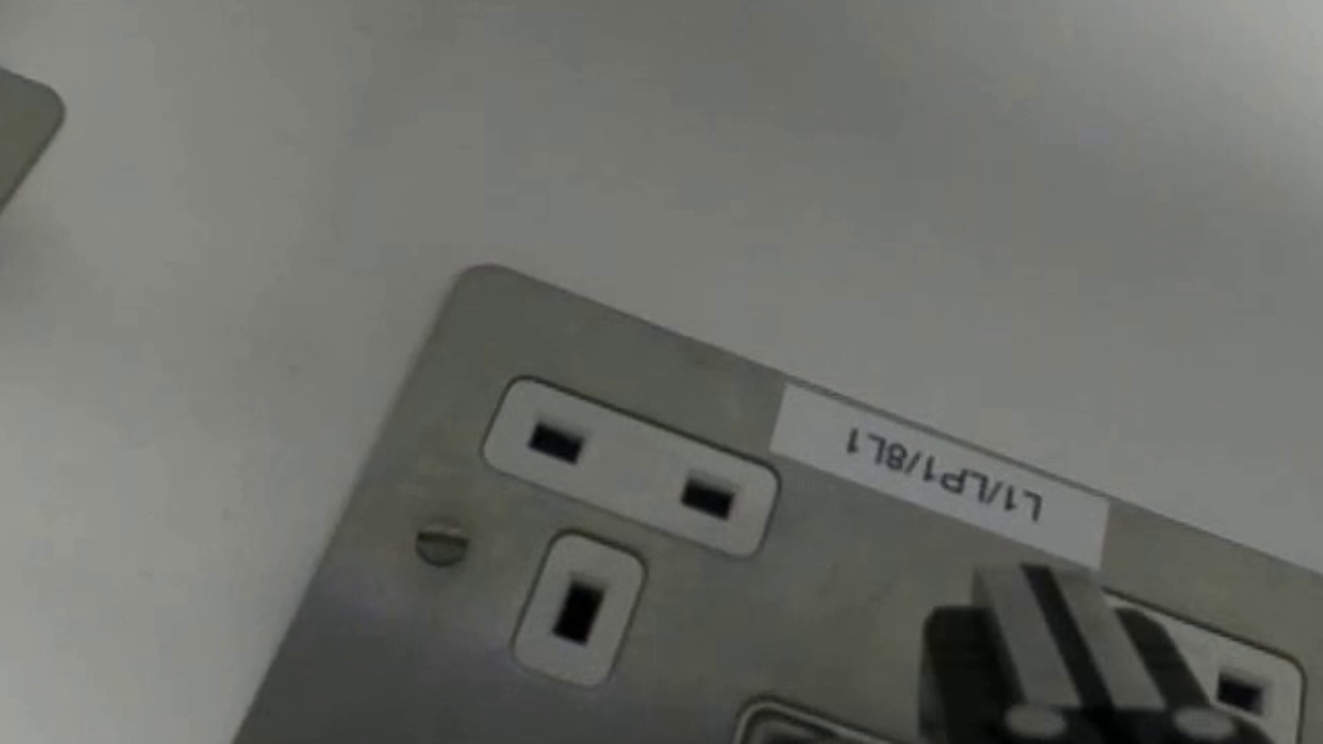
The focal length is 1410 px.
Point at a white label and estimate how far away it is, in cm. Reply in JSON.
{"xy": [959, 483], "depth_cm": 20.6}
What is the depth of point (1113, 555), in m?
0.21
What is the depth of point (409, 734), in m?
0.17
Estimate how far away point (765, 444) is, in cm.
20.2
